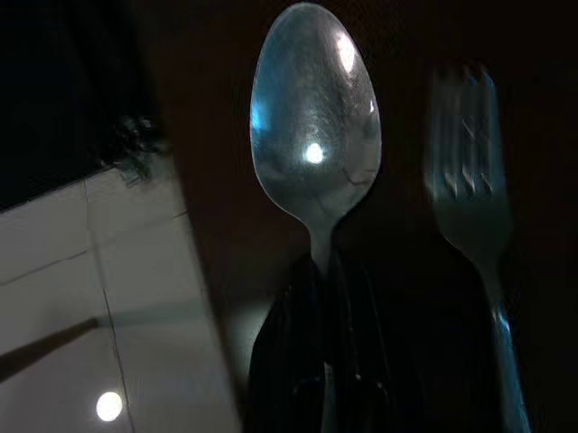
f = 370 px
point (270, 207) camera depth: 11.3 cm.
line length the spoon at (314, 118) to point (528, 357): 8.5 cm.
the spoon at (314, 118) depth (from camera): 10.8 cm.
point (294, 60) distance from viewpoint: 10.8 cm.
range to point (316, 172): 10.8 cm.
